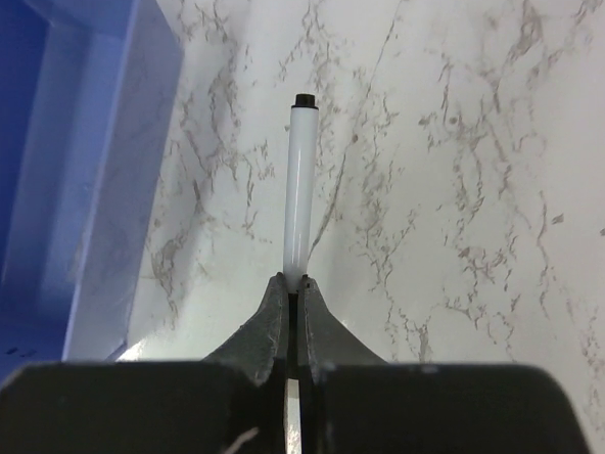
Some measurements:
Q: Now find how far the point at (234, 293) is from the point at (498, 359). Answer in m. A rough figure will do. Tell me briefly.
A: roughly 0.15 m
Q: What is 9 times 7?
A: 63
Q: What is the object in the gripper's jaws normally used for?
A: It looks like a pen or marker, which is normally used for writing or drawing.
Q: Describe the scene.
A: A black gripper reaches in from the bottom of the view, with a slim white pen or marker with a black end at its fingertips. Beneath is a white surface with grey marble veining. Part of a blue tray or box shows on the left.
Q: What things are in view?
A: White pen or marker, blue tray, marbled surface, black gripper
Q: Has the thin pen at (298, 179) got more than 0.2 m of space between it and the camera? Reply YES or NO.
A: NO.
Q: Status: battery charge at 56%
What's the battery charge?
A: The battery charge is 56%.
